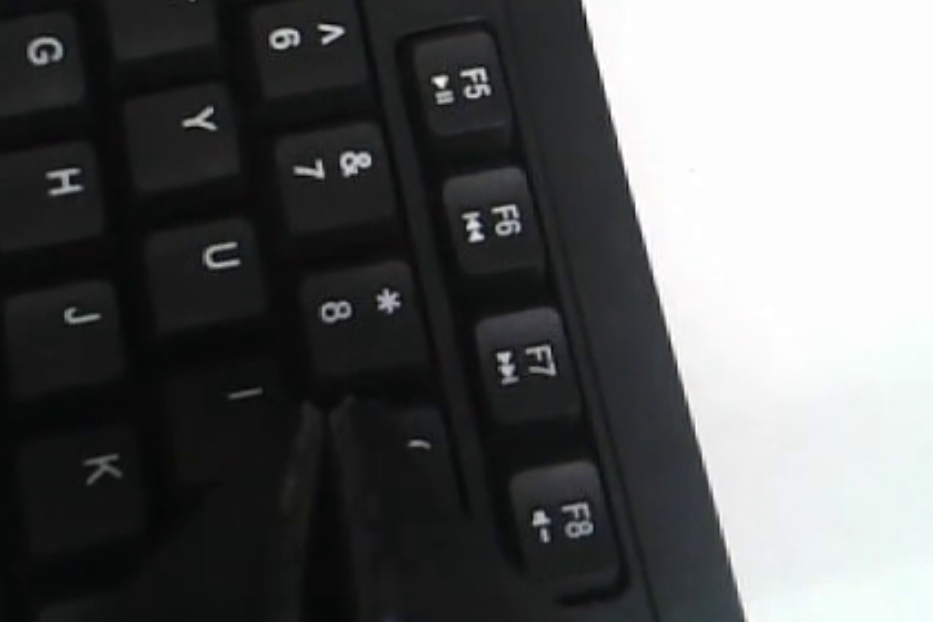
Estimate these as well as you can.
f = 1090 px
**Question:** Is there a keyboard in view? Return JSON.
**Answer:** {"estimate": true}

